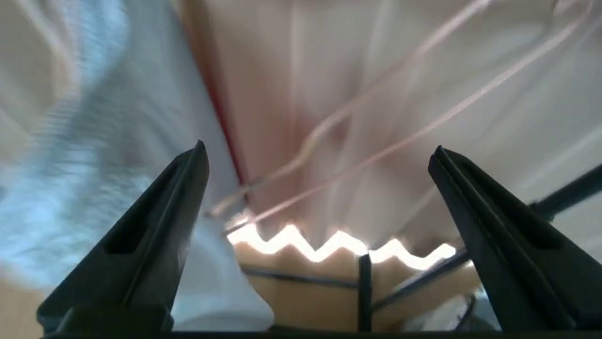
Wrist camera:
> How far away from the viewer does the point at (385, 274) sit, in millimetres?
The depth of the point at (385, 274) is 1005 millimetres.
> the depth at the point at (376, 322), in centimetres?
Along the camera's viewing axis, the point at (376, 322) is 92.2 centimetres out.
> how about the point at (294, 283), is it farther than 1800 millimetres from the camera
no
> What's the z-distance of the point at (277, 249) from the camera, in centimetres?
The point at (277, 249) is at a depth of 102.3 centimetres.
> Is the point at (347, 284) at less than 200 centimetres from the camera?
yes
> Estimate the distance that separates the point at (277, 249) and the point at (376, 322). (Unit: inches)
Measured in 3D, the distance from the point at (277, 249) to the point at (376, 322) is 14.9 inches.
